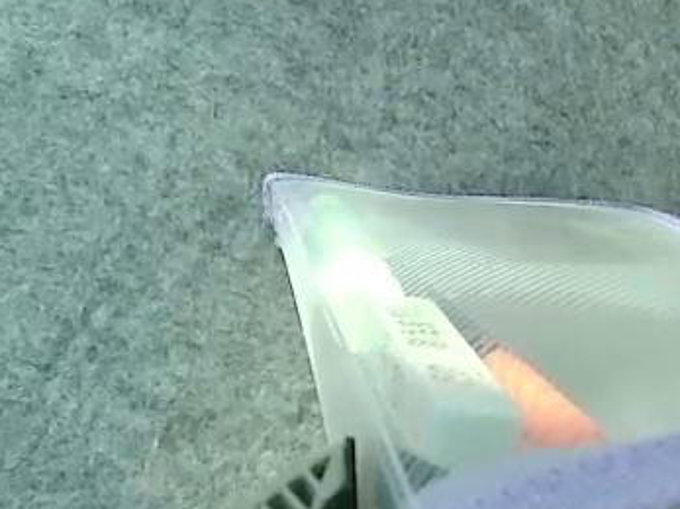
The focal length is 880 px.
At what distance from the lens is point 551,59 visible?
32.0 centimetres

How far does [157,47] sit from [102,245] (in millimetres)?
66

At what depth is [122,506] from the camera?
0.862 feet

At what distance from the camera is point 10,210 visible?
0.274 meters

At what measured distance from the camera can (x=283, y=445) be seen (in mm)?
275

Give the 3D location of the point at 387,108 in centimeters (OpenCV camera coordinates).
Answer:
(1.6, -4.9, 30.4)

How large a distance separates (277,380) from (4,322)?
0.080m

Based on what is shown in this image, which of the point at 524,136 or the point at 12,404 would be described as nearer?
the point at 12,404

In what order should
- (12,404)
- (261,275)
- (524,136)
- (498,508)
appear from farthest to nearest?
(524,136) > (261,275) > (12,404) > (498,508)

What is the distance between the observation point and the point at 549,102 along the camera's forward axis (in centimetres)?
31.6

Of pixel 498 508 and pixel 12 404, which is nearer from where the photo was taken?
pixel 498 508

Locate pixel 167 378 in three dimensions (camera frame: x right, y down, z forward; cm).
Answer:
(-5.2, 3.8, 27.3)

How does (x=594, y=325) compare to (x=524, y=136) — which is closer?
(x=594, y=325)

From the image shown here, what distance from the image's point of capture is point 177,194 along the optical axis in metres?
0.284

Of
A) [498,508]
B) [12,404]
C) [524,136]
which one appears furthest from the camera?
[524,136]

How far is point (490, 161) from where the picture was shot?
30.8 cm

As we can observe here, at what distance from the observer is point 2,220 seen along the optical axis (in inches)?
10.74

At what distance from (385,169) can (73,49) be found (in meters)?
0.102

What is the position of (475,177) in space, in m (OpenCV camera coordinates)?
(0.047, -0.027, 0.305)

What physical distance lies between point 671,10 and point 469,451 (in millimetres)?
272

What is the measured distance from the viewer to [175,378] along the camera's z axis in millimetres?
273

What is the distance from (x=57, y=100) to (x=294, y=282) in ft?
0.292

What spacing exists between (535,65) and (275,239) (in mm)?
115
